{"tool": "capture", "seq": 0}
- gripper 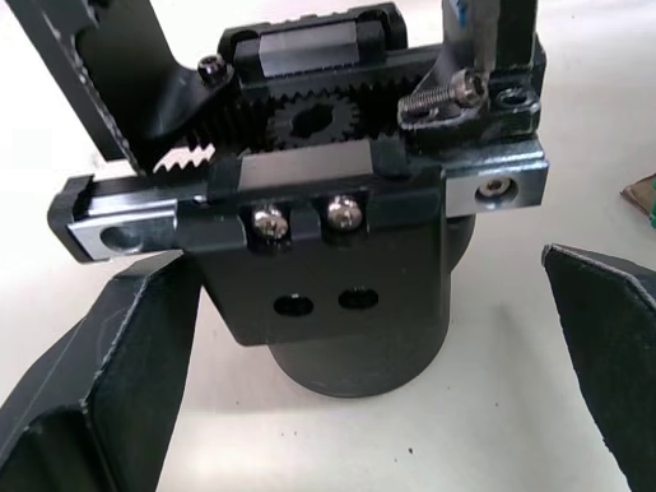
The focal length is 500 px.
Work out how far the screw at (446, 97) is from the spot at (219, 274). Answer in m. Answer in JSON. {"result_m": 0.044}
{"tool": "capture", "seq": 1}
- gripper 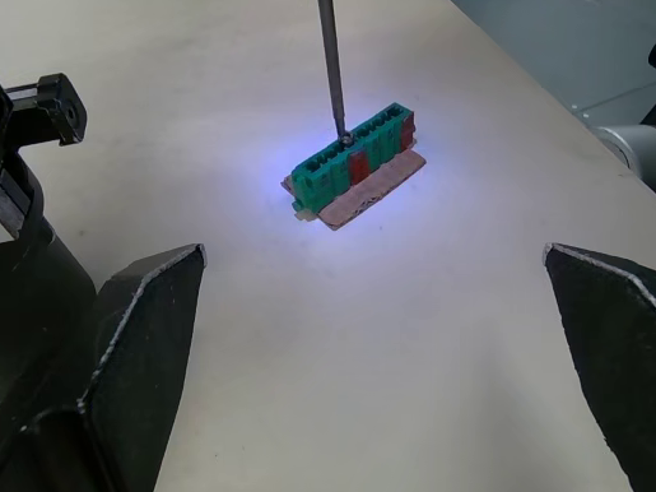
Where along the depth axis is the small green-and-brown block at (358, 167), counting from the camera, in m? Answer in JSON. {"result_m": 0.159}
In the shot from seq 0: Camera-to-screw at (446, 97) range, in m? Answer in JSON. {"result_m": 0.072}
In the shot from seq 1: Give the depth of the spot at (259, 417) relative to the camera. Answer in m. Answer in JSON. {"result_m": 0.121}
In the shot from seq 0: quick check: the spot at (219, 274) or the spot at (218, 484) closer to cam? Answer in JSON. {"result": "spot at (219, 274)"}
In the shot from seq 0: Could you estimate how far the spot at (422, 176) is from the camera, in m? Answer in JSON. {"result_m": 0.070}
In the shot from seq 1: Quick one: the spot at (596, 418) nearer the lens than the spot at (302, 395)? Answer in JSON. {"result": true}
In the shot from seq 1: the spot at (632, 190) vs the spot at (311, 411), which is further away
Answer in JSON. {"result": "spot at (632, 190)"}
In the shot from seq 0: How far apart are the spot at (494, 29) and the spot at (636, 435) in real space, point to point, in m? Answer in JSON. {"result_m": 0.061}
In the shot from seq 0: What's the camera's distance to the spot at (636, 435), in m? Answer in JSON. {"result_m": 0.072}
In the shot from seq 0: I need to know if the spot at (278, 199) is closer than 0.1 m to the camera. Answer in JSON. {"result": true}
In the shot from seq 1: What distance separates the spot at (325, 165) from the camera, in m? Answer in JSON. {"result_m": 0.151}
